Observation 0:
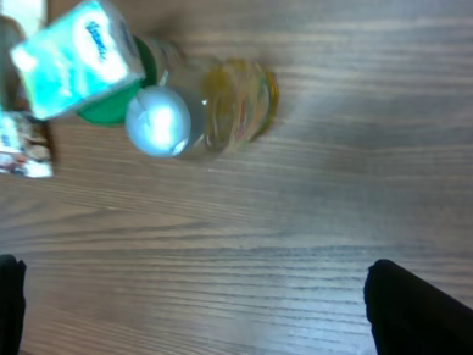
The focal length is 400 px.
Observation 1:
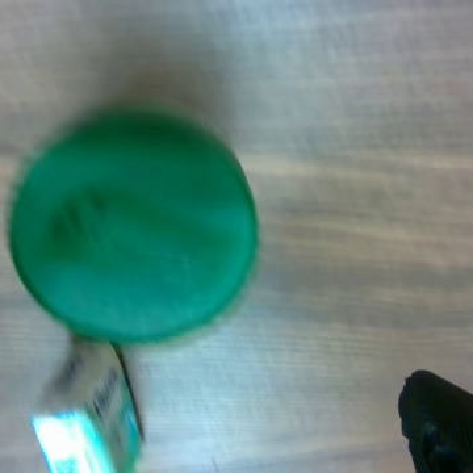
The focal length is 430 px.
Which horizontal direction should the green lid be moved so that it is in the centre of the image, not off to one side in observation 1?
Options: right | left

right

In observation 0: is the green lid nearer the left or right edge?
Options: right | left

left

